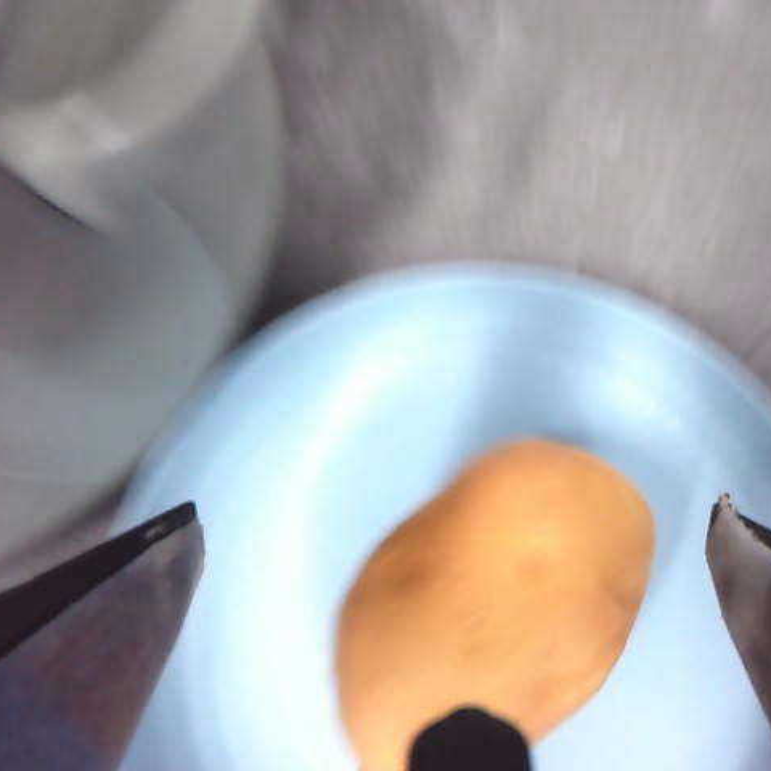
left or right to line up w/ the plate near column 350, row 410?
Answer:
Left.
Tell me the sideways distance I'd have to cover to line up with the tan-brown potato. (Unit: inches)
Answer:
Right by 0.3 inches.
Along the gripper's forward direction, how far do the fingertips have left to the tan-brown potato, in inches?
Answer:
0.6 inches.
How far does the camera sit from the plate, in inches?
Answer:
9.0 inches.
